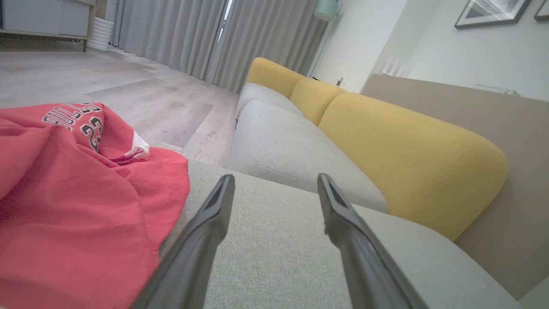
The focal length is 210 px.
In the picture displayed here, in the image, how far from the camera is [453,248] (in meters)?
0.575

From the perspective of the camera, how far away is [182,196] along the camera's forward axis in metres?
0.232

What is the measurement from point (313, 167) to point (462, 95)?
36.47 inches

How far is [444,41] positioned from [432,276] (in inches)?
73.28

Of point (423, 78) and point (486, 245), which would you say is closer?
point (486, 245)

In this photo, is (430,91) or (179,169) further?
(430,91)

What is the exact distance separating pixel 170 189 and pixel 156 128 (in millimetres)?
1256

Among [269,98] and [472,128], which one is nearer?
[472,128]

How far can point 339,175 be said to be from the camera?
0.736 m

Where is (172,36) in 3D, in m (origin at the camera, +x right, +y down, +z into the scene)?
(-1.520, -1.905, 3.059)

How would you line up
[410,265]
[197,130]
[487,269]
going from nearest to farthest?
[410,265], [487,269], [197,130]

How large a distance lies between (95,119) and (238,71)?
3486mm

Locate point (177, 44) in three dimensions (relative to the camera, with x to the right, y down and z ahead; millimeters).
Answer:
(-1461, -1799, 3107)

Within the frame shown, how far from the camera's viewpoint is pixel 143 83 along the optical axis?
1.985 m

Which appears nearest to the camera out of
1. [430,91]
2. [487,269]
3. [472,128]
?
[487,269]

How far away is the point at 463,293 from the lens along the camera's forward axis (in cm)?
36.2

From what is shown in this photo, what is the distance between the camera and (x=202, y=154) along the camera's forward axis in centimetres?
123.2

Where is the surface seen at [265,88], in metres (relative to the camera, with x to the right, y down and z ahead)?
(-0.103, -0.861, 2.389)

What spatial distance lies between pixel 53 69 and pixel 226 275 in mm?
2126

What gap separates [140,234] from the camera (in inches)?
6.24

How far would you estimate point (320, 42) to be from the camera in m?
3.343

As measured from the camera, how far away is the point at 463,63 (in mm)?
1320

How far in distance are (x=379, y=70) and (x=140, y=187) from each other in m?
2.073
